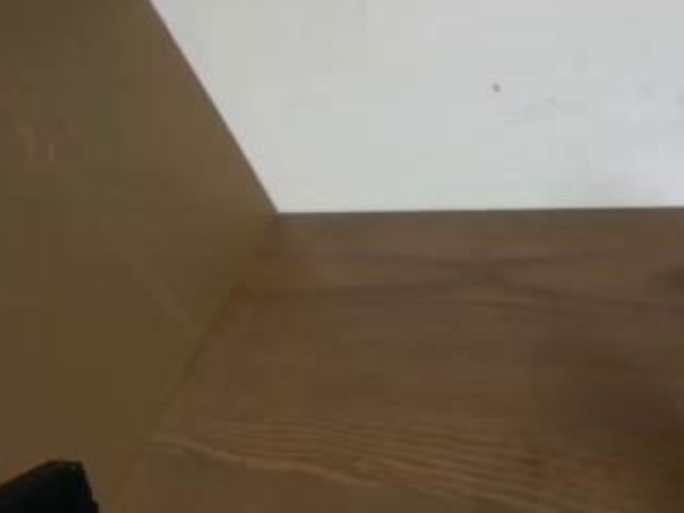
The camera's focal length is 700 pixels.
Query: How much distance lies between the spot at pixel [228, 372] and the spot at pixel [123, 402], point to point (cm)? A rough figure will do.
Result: 11
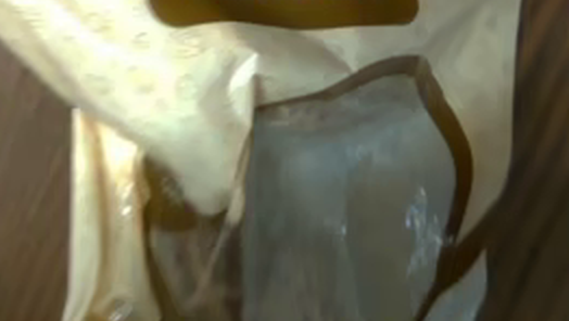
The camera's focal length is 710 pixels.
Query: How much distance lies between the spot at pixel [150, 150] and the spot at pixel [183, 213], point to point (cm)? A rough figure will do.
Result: 3
